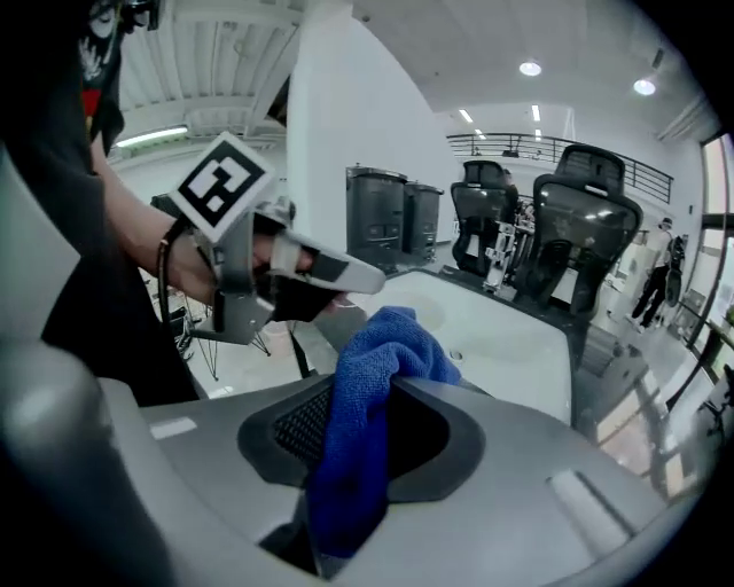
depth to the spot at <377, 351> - 9.1 cm
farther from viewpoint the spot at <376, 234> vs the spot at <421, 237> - The spot at <421, 237>
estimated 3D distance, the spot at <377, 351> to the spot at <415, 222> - 190.6 cm
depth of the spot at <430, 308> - 35.5 cm
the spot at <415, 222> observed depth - 175.7 cm
